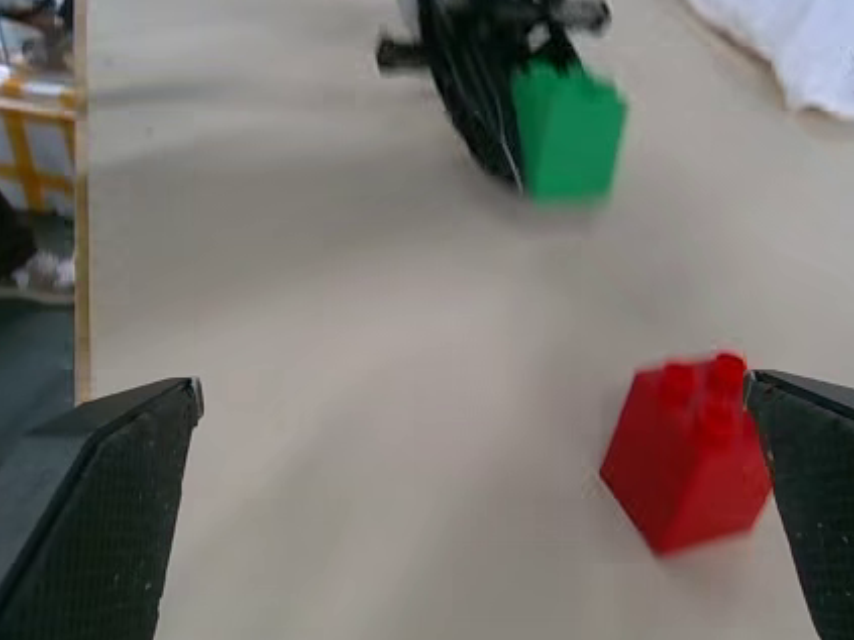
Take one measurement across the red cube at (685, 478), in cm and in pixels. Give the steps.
Physical size ≈ 4.8 cm
Endpoints: (661, 364), (700, 544)
Apparent size = √((700 − 661)² + (544 − 364)²) = 184 px
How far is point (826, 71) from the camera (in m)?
0.477
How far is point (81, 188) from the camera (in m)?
0.310
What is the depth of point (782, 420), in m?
0.097
